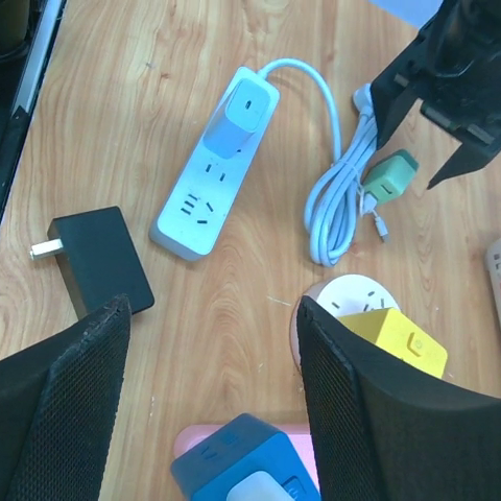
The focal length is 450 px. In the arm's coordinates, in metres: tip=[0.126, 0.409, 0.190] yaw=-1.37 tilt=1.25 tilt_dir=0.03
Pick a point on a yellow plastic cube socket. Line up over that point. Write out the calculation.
Yellow plastic cube socket: at (383, 326)
Where the gripper would land: (100, 354)
Error right in the picture: about 0.161 m
Error up in the picture: about 0.018 m
Picture right, in the arm's axes = (cos(yaw), sin(yaw)) = (cos(-1.37), sin(-1.37)) = (0.199, -0.980)
Picture up, in the arm's axes = (-sin(yaw), cos(yaw)) = (0.980, 0.199)
Move = error right * picture right + error up * picture up = 0.161 * (0.199, -0.980) + 0.018 * (0.980, 0.199) = (0.050, -0.154) m
Target = tip + move = (0.126, 0.409) + (0.050, -0.154) = (0.176, 0.255) m
Distance to move = sqrt(0.050^2 + (-0.154)^2) = 0.162 m
Already lined up (within 0.02 m)? 0.162 >= 0.02, so no
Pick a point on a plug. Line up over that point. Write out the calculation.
Plug: at (89, 244)
Where the gripper would land: (100, 354)
Error right in the picture: about -0.020 m
Error up in the picture: about 0.063 m
Picture right, in the arm's axes = (cos(yaw), sin(yaw)) = (cos(-1.37), sin(-1.37)) = (0.199, -0.980)
Picture up, in the arm's axes = (-sin(yaw), cos(yaw)) = (0.980, 0.199)
Move = error right * picture right + error up * picture up = -0.020 * (0.199, -0.980) + 0.063 * (0.980, 0.199) = (0.058, 0.032) m
Target = tip + move = (0.126, 0.409) + (0.058, 0.032) = (0.184, 0.441) m
Distance to move = sqrt(0.058^2 + 0.032^2) = 0.066 m
Already lined up (within 0.02 m)? 0.066 >= 0.02, so no
